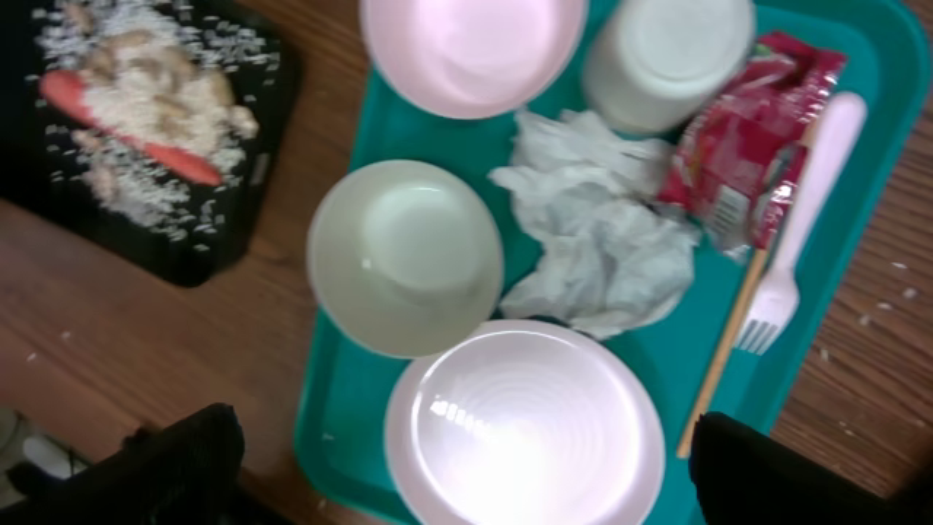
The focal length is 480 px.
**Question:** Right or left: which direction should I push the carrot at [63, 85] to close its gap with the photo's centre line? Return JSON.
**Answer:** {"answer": "right"}

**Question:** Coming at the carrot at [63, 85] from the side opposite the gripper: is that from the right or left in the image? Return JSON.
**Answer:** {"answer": "left"}

